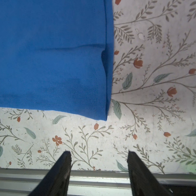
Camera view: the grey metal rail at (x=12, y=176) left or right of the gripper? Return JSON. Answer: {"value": "left"}
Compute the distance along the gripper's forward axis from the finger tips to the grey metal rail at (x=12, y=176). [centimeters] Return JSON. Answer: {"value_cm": 8.0}
